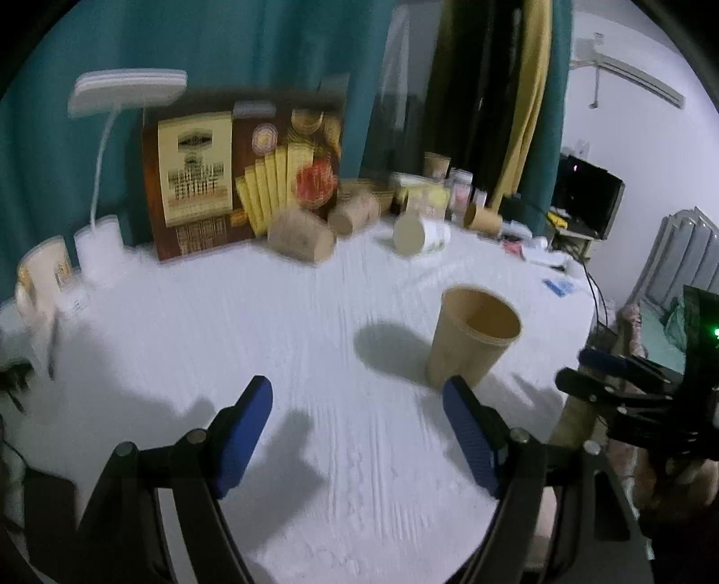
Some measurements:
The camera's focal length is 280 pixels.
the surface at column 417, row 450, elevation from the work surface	0.0 cm.
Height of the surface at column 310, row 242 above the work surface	3.6 cm.
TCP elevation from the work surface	9.1 cm.
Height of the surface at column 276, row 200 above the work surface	6.4 cm.
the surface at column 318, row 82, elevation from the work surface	28.7 cm.
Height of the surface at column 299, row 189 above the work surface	7.9 cm.
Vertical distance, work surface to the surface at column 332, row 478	0.0 cm.
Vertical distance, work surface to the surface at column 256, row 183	9.7 cm.
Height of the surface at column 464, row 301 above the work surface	7.0 cm.
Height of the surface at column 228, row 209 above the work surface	6.4 cm.
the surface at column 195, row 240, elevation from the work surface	2.5 cm.
